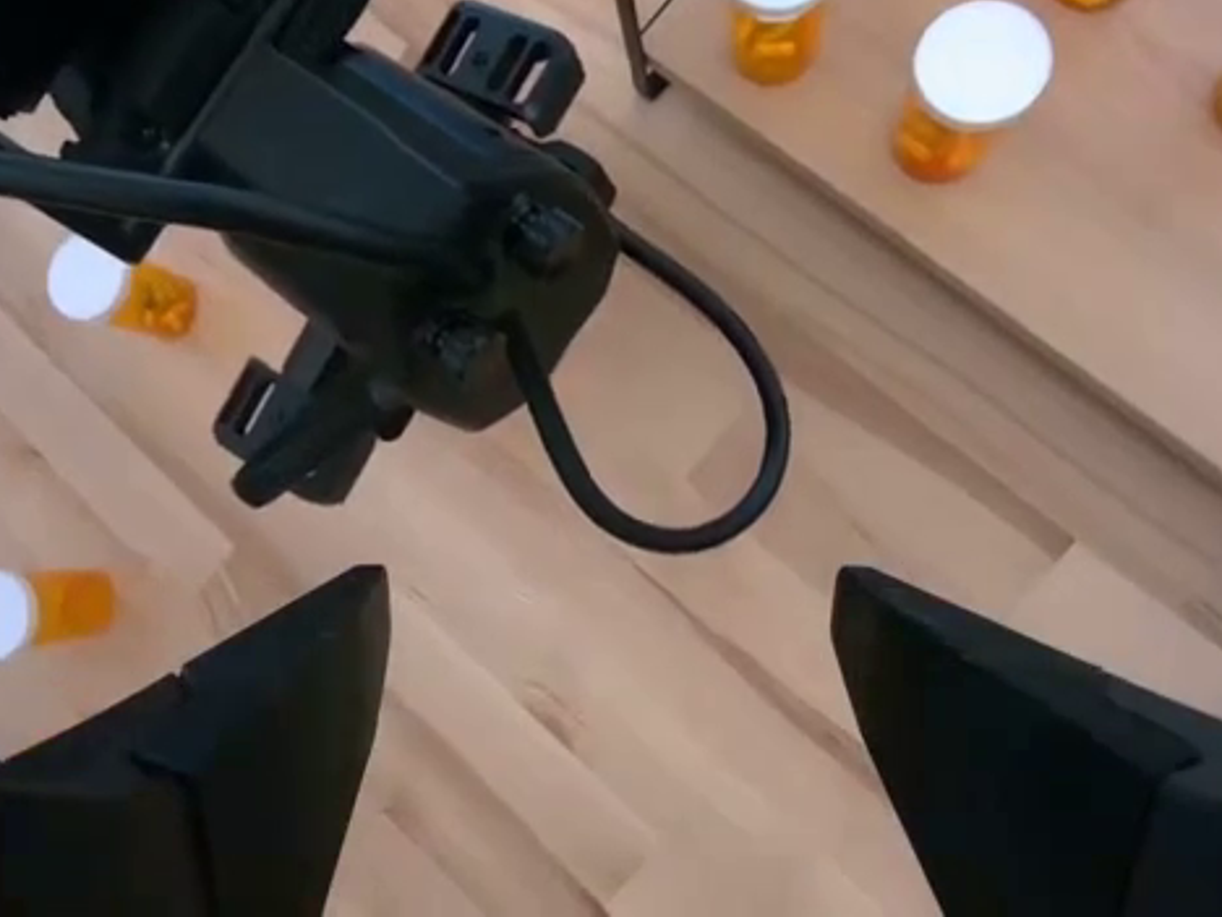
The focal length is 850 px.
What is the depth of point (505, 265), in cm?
16.4
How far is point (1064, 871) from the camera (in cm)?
6.6
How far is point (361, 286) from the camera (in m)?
0.156
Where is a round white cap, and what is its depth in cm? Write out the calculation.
Pixel: (985, 45)
Endpoints: (915, 65), (1053, 65)
Span in pixels = 1053 - 915 = 138 px
Physical span ~ 4.5 cm
Depth = focal length * physical span / span in pixels = 850 * 4.5 / 138 = 27.7 cm
